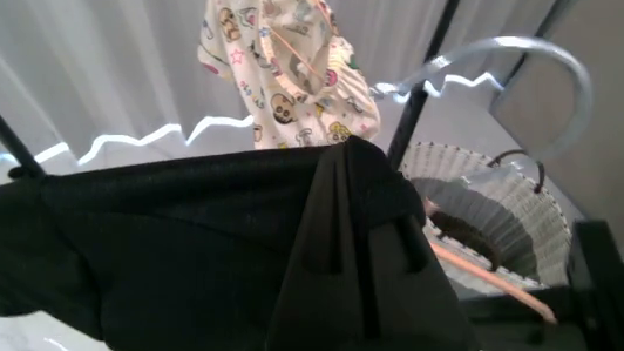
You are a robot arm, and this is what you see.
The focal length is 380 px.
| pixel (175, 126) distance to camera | 1.51 m. |
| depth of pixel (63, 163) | 1.44 m. |
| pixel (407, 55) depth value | 1.60 m. |
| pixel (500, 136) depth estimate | 1.77 m. |
